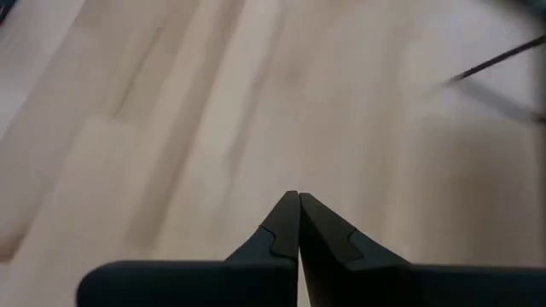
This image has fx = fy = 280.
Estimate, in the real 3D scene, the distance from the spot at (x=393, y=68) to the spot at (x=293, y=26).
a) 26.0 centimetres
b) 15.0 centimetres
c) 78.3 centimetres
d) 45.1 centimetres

b

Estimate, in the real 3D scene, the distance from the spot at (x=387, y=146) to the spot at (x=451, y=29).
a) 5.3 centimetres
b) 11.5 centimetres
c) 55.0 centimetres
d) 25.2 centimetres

d

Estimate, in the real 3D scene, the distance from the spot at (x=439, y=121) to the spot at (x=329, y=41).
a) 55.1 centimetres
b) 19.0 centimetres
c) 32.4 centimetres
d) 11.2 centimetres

b

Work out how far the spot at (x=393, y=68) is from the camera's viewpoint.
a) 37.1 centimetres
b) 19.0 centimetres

a

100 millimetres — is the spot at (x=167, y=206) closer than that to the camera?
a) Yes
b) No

b

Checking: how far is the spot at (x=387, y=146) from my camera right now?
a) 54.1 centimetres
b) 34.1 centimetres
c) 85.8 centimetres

b

